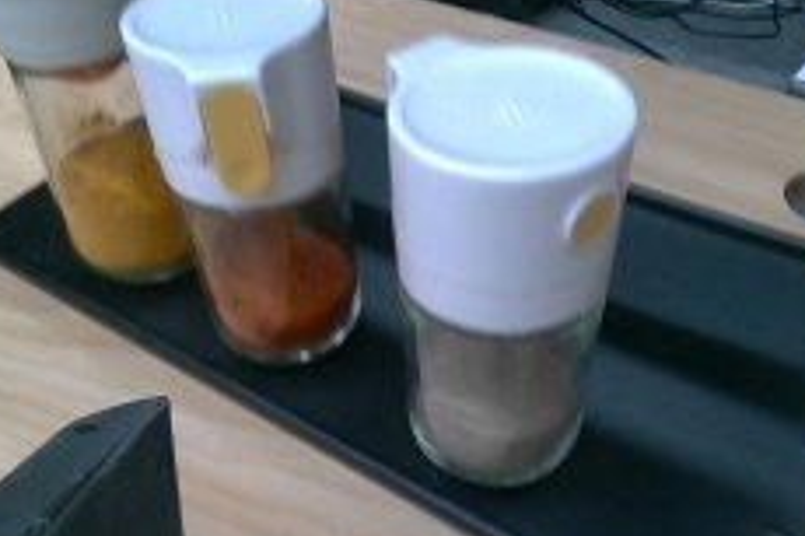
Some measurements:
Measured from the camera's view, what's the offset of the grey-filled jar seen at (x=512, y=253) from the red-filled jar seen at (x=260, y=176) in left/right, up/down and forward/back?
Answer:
right by 6.7 cm, down by 2.8 cm, back by 3.8 cm
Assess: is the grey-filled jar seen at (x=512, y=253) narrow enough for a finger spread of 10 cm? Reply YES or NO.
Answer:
YES
